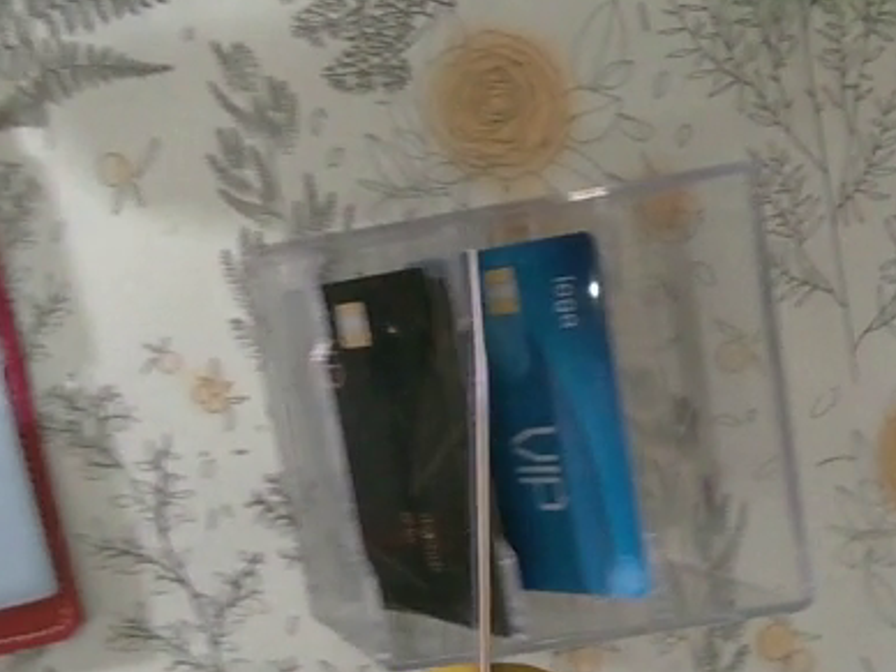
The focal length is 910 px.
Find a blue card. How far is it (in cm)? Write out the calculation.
Position in the image: (562, 449)
Edges: (526, 244), (581, 593)
Span in the image = sqrt((581 - 526)**2 + (593 - 244)**2) = 353 px
Real span ~ 8.2 cm
Depth = focal length * real span / span in the image = 910 * 8.2 / 353 = 21.1 cm
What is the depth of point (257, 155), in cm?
24.1
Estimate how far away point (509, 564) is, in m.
0.220
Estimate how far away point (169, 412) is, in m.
0.244
